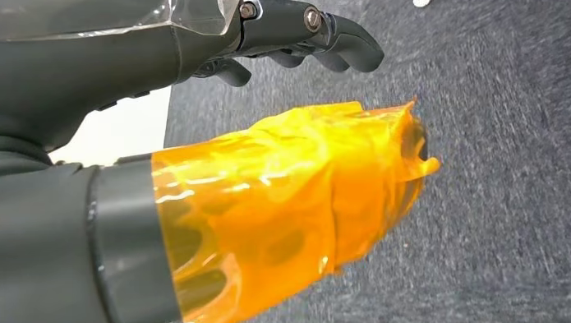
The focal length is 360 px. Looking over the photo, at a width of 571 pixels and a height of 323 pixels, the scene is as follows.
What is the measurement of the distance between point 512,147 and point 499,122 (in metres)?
0.056

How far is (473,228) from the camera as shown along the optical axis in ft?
2.089

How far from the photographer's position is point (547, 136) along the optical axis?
0.598 meters

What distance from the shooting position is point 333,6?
40.06 inches

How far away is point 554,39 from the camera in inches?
24.65

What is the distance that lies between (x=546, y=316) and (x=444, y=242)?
182 millimetres

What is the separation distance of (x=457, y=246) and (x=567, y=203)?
7.33 inches

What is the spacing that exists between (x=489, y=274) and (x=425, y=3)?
61.0cm

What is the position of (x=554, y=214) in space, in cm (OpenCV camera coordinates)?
(43.7, 8.6, 56.4)

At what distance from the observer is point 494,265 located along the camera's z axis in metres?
0.600

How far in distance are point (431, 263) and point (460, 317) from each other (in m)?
0.100

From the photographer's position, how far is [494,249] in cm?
60.6

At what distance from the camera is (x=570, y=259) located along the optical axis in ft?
1.759

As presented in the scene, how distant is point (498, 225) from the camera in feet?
2.008

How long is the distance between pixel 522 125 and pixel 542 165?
8.2cm

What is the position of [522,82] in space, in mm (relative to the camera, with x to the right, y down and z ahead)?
(442, -148, 646)

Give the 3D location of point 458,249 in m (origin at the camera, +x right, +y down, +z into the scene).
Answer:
(0.316, 0.161, 0.644)

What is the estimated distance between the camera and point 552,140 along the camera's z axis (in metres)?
0.592
